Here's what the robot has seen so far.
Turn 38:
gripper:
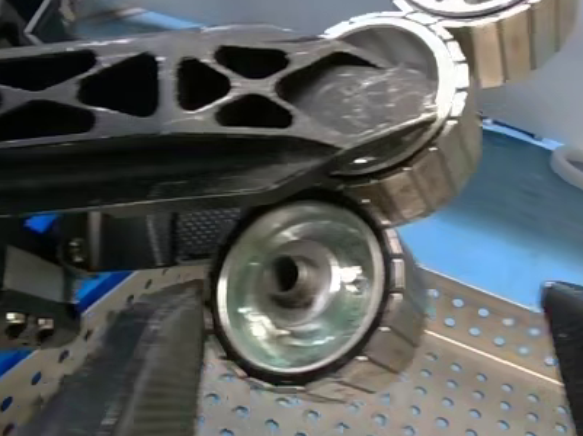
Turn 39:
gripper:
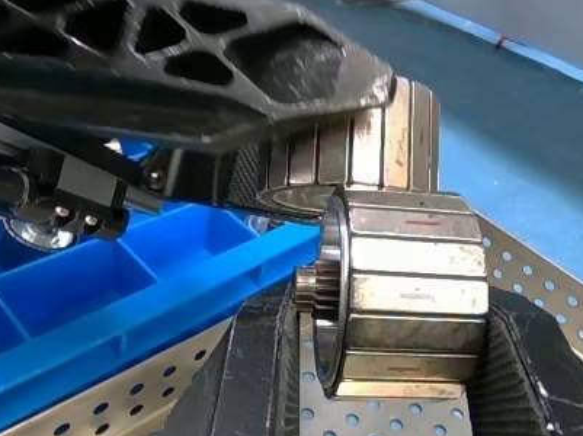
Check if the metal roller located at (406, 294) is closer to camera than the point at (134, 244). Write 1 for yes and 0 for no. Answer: 1
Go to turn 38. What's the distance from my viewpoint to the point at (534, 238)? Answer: The depth is 0.456m.
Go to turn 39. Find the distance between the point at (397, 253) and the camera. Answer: That's 0.084m.
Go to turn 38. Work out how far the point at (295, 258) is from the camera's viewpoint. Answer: The camera is 0.102m from the point at (295, 258).
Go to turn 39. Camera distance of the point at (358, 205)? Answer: 0.088m from the camera.
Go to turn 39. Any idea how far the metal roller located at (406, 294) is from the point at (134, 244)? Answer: Around 0.220m.
